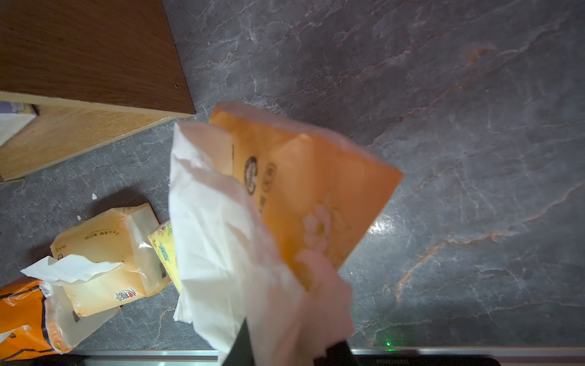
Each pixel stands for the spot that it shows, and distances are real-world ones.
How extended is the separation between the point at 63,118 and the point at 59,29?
0.592 ft

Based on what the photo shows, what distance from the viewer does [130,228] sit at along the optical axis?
0.239m

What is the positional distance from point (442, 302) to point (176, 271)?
0.272 metres

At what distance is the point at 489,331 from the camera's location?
0.674 ft

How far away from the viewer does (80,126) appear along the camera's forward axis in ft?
0.791

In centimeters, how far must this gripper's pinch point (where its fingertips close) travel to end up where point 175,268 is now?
16.3

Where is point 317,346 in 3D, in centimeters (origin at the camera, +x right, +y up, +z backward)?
(0.8, -4.6, -6.1)

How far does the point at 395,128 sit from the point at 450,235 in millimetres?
110

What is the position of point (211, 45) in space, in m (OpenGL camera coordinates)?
(-0.079, 0.128, -0.209)

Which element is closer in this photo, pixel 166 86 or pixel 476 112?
pixel 476 112

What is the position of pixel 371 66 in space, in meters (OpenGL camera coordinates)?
(0.074, 0.094, -0.183)

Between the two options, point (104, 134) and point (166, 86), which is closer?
point (166, 86)

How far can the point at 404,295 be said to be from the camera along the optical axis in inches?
8.54

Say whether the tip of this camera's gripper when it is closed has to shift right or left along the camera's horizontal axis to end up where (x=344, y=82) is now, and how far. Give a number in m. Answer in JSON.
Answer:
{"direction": "right", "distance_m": 0.051}

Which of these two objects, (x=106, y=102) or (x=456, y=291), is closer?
(x=106, y=102)

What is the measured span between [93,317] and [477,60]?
1.673 feet

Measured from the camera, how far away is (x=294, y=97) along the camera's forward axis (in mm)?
202

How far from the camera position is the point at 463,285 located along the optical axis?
202 millimetres

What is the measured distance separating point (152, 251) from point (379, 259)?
10.19 inches

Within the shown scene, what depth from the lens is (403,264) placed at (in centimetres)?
21.1

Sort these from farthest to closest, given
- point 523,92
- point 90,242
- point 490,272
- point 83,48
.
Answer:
point 90,242 → point 490,272 → point 523,92 → point 83,48

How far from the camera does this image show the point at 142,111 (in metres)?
0.170

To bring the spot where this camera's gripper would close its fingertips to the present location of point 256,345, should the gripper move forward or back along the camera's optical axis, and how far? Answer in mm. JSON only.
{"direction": "back", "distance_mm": 37}

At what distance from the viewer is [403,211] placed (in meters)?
0.201

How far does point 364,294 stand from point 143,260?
25.3cm

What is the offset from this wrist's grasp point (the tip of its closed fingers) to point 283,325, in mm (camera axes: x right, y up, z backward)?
(-2, 10, 34)

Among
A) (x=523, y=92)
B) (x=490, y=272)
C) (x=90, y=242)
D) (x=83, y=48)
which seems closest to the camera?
(x=83, y=48)
